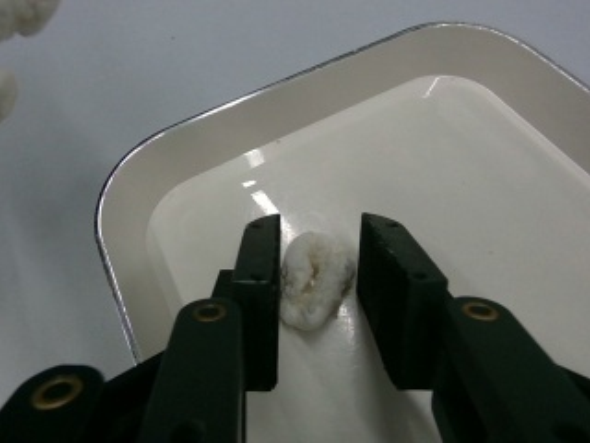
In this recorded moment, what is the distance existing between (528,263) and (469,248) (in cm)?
1.6

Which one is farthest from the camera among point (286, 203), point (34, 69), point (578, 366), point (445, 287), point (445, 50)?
point (34, 69)

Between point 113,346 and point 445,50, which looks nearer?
point 113,346

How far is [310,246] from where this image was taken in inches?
4.05

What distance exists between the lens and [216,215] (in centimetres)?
12.7

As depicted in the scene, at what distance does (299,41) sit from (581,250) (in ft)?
0.43

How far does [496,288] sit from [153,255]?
0.10m

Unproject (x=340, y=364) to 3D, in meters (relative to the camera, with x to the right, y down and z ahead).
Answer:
(0.011, 0.036, 0.102)

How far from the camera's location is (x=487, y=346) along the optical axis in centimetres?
5.6

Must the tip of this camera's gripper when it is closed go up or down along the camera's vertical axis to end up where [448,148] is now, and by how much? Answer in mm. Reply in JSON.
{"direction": "up", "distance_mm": 31}

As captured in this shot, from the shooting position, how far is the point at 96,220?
10.8 centimetres

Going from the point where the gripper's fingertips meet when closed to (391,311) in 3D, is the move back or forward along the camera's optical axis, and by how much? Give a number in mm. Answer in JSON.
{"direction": "back", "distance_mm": 37}

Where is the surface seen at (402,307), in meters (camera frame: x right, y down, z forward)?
(0.019, 0.015, 0.071)

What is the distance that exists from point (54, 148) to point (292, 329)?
0.11m

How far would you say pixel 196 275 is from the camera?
0.12 metres

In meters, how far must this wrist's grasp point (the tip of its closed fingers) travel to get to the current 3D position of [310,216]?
0.01

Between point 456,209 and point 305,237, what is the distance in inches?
2.07

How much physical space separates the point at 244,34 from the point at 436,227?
0.12 meters

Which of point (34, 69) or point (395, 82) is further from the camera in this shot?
point (34, 69)

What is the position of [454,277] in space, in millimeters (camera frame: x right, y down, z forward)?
(44, 16, 112)

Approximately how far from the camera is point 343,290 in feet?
0.36

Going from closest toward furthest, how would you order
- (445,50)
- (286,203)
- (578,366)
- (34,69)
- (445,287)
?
(445,287)
(578,366)
(286,203)
(445,50)
(34,69)

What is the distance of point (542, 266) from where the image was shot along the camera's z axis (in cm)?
11.3

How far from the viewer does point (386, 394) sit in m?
0.10

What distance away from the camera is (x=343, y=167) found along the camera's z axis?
0.13m

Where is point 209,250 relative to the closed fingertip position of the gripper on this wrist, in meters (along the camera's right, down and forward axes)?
(-0.032, 0.002, 0.008)

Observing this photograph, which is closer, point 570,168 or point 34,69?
point 570,168
